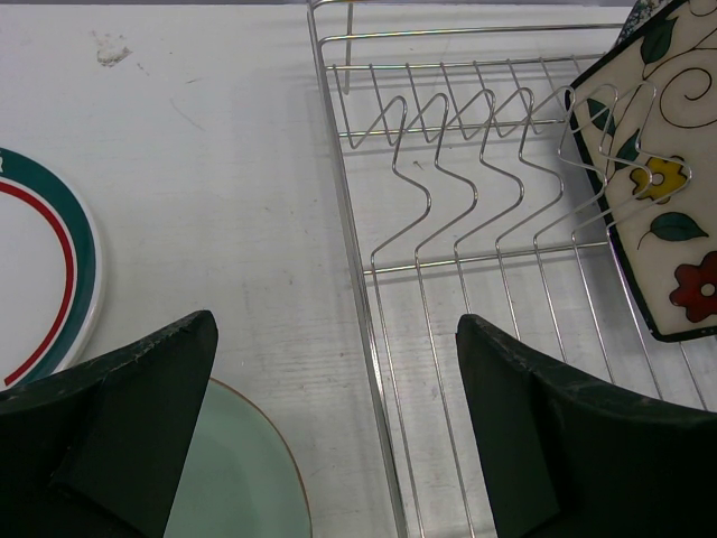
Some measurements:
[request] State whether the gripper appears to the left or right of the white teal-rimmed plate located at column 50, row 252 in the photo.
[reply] right
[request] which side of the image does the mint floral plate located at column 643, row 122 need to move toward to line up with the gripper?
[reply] left
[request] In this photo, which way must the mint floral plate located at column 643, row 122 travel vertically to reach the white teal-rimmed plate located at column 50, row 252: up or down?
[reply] down
